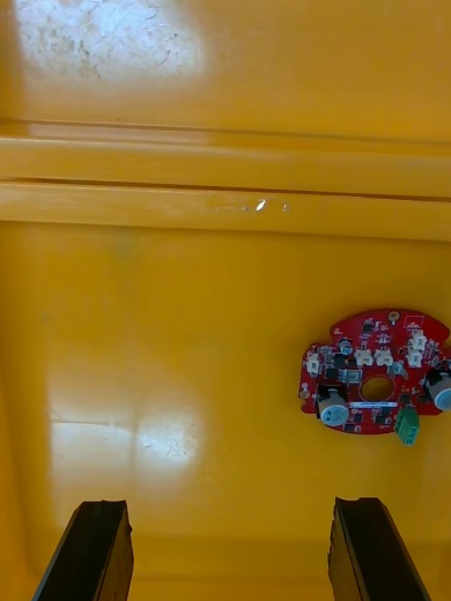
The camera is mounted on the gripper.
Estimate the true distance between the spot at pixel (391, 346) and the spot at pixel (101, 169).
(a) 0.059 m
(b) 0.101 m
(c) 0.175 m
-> c
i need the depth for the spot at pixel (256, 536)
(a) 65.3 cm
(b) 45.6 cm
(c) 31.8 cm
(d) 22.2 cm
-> c
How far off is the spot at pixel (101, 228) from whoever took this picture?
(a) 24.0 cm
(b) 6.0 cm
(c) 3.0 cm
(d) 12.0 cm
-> a
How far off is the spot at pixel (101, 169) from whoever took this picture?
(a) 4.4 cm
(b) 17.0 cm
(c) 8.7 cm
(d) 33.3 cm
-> b
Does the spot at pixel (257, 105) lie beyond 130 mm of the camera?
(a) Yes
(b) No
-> a
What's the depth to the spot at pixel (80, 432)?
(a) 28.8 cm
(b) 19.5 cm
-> a
